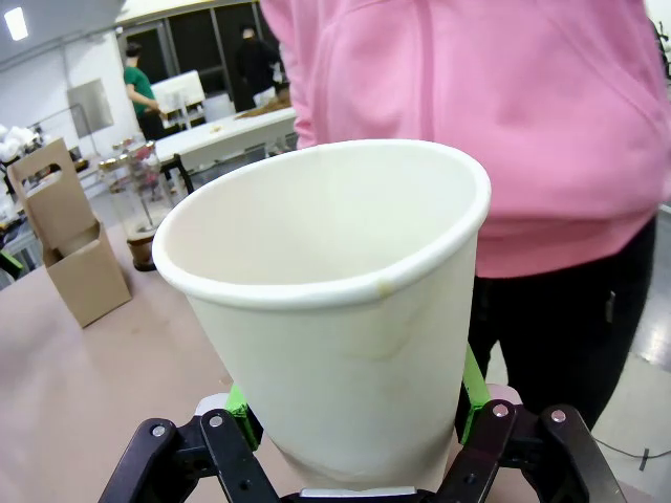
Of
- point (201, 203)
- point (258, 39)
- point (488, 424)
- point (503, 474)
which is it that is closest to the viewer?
point (488, 424)

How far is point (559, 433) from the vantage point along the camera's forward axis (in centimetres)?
7.8

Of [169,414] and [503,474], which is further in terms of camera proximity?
[169,414]

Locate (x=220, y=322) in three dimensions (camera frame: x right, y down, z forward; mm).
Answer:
(-22, 12, 70)

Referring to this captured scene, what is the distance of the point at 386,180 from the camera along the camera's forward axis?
0.119m

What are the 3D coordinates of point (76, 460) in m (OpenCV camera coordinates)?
(-0.217, 0.167, 0.233)

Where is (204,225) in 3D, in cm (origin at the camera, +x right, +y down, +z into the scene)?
(-3.8, -1.0, 10.5)

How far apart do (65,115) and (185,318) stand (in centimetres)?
604.9

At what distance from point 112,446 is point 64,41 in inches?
252.46

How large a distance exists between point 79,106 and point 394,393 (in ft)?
20.930

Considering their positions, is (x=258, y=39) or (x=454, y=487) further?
(x=258, y=39)

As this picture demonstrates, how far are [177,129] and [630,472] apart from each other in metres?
5.247

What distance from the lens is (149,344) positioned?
0.356 m

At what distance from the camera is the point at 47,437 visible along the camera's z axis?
0.834 feet

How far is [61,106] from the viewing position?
4.326 m

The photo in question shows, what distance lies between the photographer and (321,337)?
0.213 feet

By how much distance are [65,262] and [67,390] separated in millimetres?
152

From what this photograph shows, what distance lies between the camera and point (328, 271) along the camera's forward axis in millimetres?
137

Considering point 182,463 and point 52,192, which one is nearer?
point 182,463

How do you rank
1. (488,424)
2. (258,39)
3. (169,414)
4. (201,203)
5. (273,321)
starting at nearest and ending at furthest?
(273,321), (488,424), (201,203), (169,414), (258,39)

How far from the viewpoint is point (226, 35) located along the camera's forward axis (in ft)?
17.717

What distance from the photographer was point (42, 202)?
1.299 ft

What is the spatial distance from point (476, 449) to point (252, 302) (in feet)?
0.203
